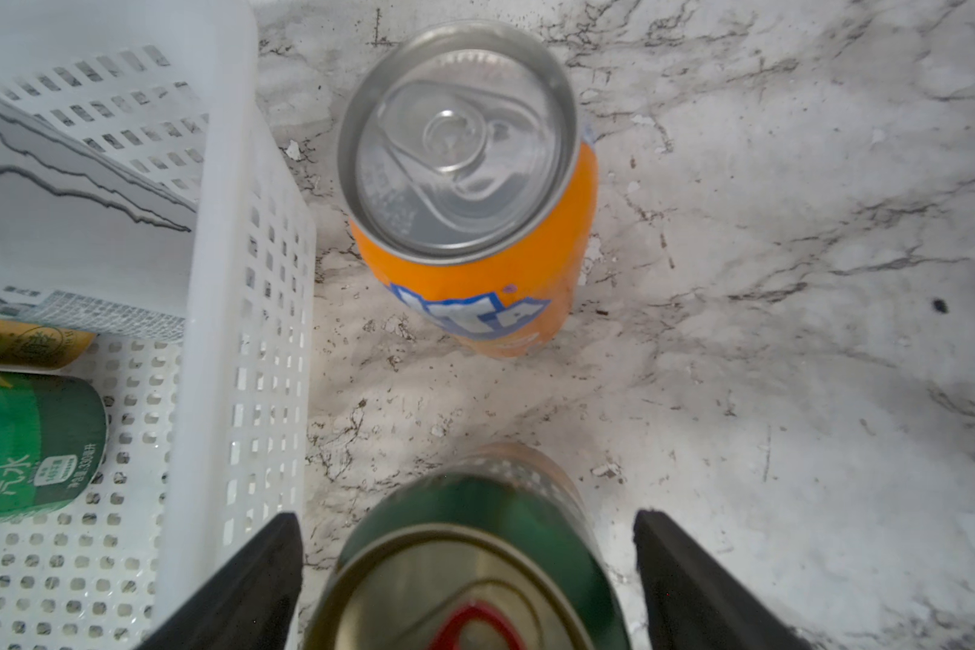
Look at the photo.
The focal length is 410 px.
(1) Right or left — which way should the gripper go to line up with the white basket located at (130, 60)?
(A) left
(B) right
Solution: A
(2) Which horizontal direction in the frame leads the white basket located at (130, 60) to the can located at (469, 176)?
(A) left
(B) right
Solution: B
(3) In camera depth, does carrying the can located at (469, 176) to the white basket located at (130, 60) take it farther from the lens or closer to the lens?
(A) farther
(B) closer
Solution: A
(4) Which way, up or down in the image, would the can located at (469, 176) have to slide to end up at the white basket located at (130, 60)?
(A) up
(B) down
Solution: A
